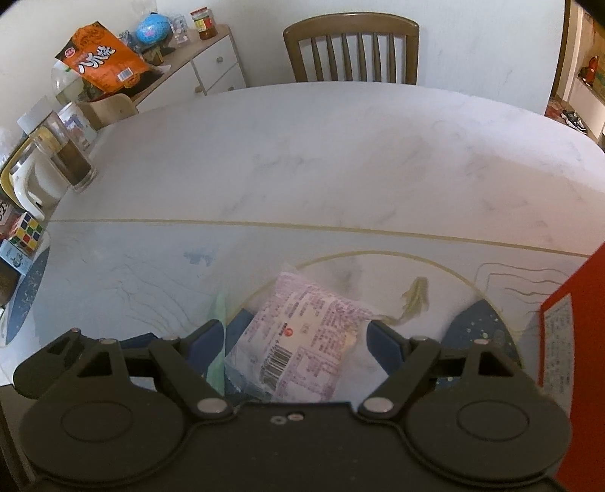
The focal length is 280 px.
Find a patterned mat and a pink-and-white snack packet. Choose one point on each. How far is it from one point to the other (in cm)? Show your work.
Patterned mat: at (125, 280), depth ≈ 26.4 cm
Pink-and-white snack packet: at (303, 337), depth ≈ 15.6 cm
Difference across the image ≈ 19.0 cm
Depth difference = 26.4 - 15.6 = 10.8 cm
Distance = sqrt(difference across the image^2 + depth difference^2) = sqrt(19.0^2 + 10.8^2) = 21.9 cm
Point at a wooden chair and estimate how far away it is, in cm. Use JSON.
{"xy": [351, 24], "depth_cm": 67.2}
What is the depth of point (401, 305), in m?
0.20
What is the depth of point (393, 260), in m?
0.22
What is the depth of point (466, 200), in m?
0.23
